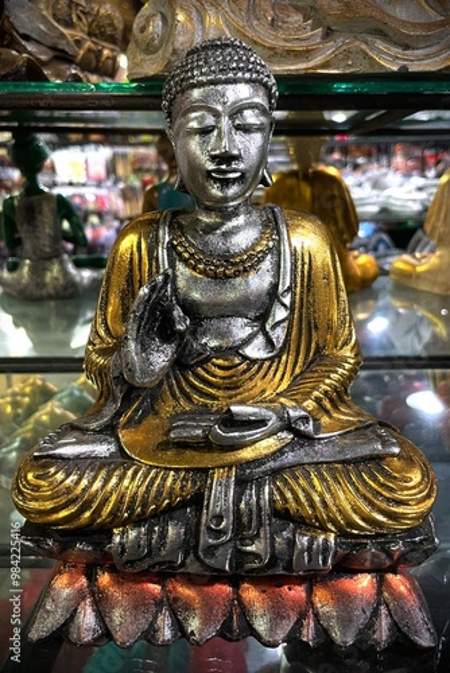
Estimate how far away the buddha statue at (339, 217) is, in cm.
69.2
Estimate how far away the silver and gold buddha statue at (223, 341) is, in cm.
31.9
